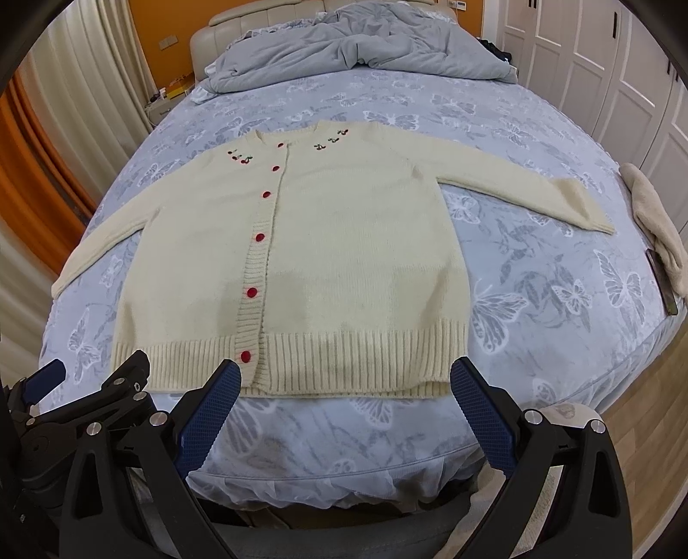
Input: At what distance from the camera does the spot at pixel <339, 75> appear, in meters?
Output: 0.773 m
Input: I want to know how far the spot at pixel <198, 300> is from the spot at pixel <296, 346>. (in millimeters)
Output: 146 mm
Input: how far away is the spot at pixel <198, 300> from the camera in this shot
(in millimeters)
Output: 297 mm
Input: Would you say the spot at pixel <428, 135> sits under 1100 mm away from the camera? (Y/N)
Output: Y
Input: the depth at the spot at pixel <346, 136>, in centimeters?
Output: 47.4 cm
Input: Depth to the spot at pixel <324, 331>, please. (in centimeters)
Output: 26.9 cm
